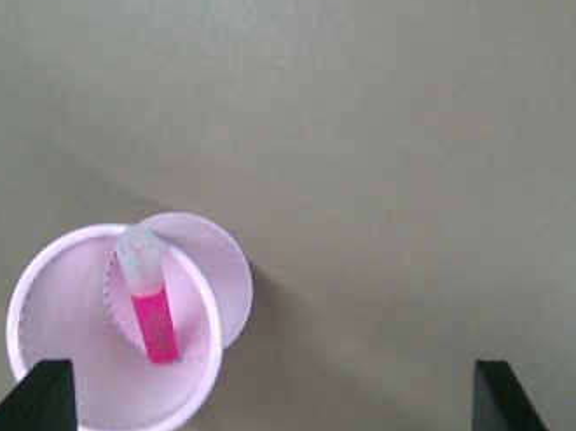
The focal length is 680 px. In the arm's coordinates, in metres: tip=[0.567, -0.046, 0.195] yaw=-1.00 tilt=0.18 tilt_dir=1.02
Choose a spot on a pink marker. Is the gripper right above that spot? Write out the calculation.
Pink marker: pixel (152, 311)
Spot straight below the gripper: (329, 292)
Gap right in the picture ≈ -0.071 m
Gap up in the picture ≈ 0.002 m
Picture right, in the arm's axes = (cos(yaw), sin(yaw)) = (cos(-1.00), sin(-1.00)) = (0.540, -0.841)
Picture up, in the arm's axes = (-sin(yaw), cos(yaw)) = (0.841, 0.540)
Move = gap right * picture right + gap up * picture up = -0.071 * (0.540, -0.841) + 0.002 * (0.841, 0.540) = (-0.037, 0.061) m
Goal = tip + move = (0.567, -0.046) + (-0.037, 0.061) = (0.530, 0.015) m
Length of the move = sqrt((-0.037)^2 + 0.061^2) = 0.071 m
Lined up (within 0.02 m)? 0.071 >= 0.02, so no
